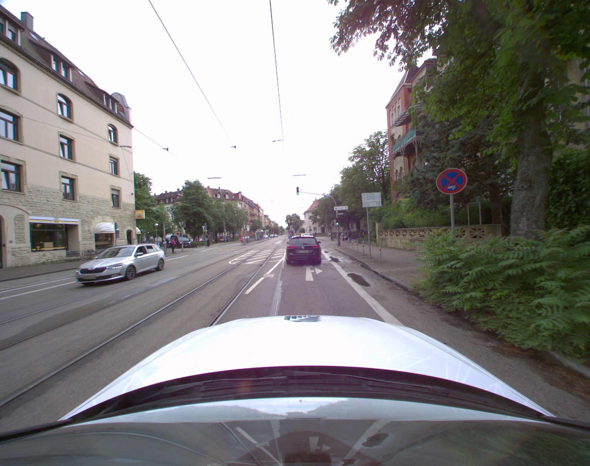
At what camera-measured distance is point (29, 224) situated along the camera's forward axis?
15.7 meters

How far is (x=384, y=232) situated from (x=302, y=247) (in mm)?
10024

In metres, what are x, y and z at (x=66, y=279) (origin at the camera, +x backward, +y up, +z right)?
(-11.19, -2.39, -11.78)

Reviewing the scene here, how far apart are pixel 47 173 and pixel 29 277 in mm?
10100

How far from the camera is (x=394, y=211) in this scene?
19131 millimetres

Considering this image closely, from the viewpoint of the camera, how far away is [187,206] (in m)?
41.4

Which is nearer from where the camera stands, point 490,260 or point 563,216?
point 490,260

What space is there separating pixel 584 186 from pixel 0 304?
51.3 feet

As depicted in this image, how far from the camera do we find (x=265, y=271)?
9189 millimetres

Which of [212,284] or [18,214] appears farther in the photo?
[18,214]

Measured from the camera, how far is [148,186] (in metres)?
41.5

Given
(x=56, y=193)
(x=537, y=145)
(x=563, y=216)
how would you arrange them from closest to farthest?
(x=537, y=145), (x=563, y=216), (x=56, y=193)

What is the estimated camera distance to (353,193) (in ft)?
101

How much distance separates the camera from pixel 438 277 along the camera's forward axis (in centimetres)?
466

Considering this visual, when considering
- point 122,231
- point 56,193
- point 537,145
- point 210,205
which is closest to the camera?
point 537,145

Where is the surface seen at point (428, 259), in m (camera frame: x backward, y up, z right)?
(-4.60, -0.56, 2.70)

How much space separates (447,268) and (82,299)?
30.0 ft

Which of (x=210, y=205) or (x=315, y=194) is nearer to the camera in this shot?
(x=315, y=194)

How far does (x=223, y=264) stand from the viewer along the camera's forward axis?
12.1 meters

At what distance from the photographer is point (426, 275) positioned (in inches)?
195

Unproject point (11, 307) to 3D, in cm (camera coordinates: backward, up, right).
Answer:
(-578, -197, -752)

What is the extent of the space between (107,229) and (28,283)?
1260 centimetres

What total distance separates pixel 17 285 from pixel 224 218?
4643 cm
